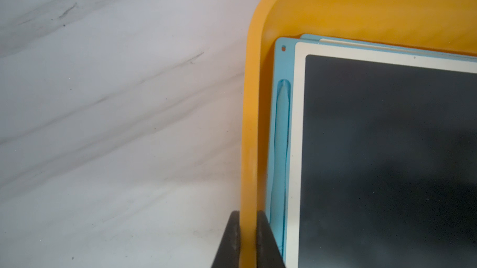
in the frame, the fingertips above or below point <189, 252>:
Above
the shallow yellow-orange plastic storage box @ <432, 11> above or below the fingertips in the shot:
Above
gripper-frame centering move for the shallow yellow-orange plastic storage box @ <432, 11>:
Right by 13.3 cm, up by 9.8 cm
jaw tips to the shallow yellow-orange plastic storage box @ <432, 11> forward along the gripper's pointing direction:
8.6 cm
